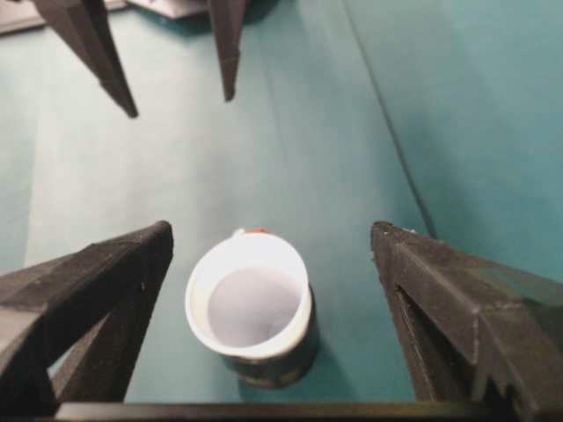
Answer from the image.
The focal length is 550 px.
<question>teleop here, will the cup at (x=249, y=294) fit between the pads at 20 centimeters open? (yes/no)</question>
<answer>Yes</answer>
